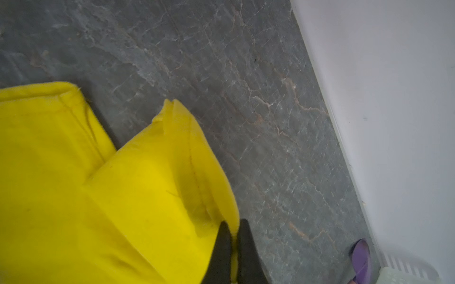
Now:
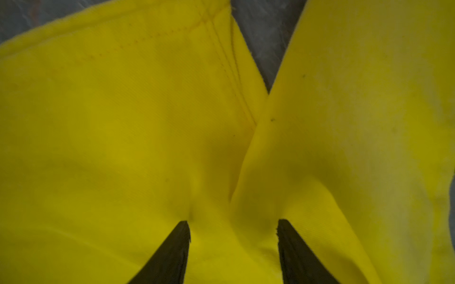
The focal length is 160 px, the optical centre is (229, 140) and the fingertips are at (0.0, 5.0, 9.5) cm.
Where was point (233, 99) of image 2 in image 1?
[89, 152]
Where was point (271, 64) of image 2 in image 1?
[120, 130]
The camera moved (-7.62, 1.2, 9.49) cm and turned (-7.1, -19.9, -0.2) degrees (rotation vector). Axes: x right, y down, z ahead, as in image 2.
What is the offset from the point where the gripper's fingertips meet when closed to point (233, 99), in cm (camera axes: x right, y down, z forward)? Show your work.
Match in image 1: (89, 152)
Lens distortion: small
With the camera's turn undone = (89, 152) rotated by (7.1, 19.9, 0.2) degrees = (167, 131)
Parallax in x = 167 - 233 = -66 px
Pixels from centre = 167 - 229 = -62 px
Depth = (focal length * move right - pixels from centre * move ahead) / parallax = (160 * (-7.62) - (-62) * 9.49) / (-66) = (-1219.2 - (-588.38)) / (-66) = -630.82 / (-66) = 9.6 cm
Right of the camera ~ 0.2 cm
Down from the camera ~ -2.3 cm
Offset = (right, down, depth) - fingertips = (0.2, -2.3, 9.6) - (0.0, 5.0, 9.5) = (0.2, -7.3, 0.1) cm
Between the fingers? no
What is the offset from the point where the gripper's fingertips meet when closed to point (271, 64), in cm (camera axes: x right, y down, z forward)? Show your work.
Match in image 1: (120, 130)
Lens distortion: small
With the camera's turn undone = (120, 130) rotated by (7.1, 19.9, 0.2) degrees = (187, 112)
Parallax in x = 187 - 271 = -84 px
Pixels from centre = 187 - 229 = -42 px
Depth = (focal length * move right - pixels from centre * move ahead) / parallax = (160 * (-7.62) - (-42) * 9.49) / (-84) = (-1219.2 - (-398.58)) / (-84) = -820.62 / (-84) = 9.8 cm
Right of the camera ~ 2.6 cm
Down from the camera ~ -4.3 cm
Offset = (right, down, depth) - fingertips = (2.6, -4.3, 9.8) - (0.0, 5.0, 9.5) = (2.6, -9.3, 0.3) cm
Between the fingers? no
